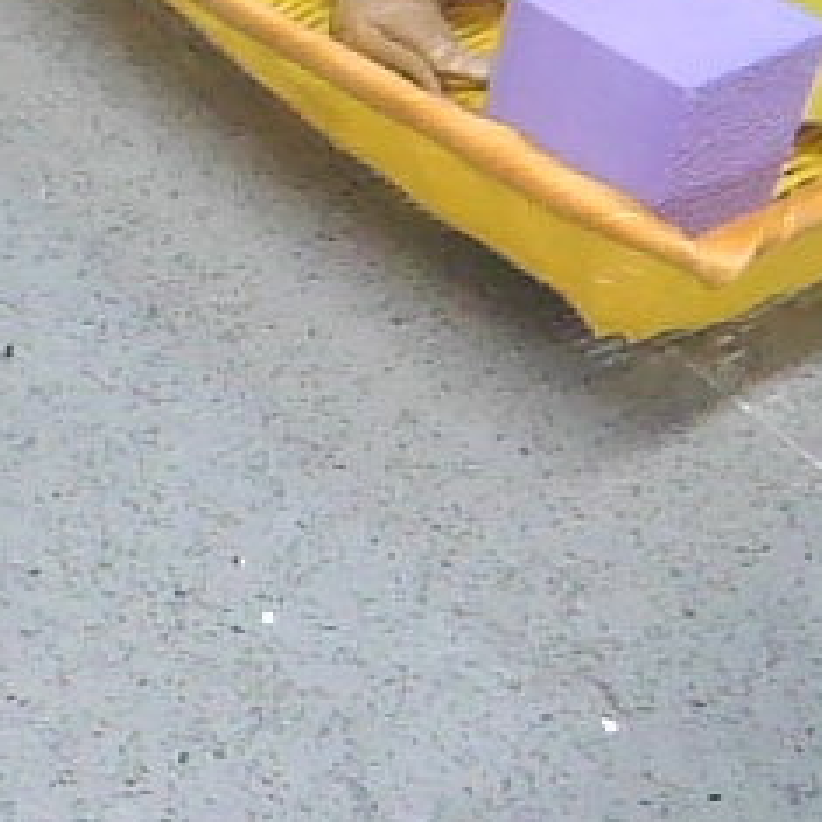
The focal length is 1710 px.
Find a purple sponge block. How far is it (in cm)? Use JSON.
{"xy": [662, 75], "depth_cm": 41.3}
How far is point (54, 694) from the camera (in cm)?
37.4
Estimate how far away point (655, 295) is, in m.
0.403
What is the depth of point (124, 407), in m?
0.436
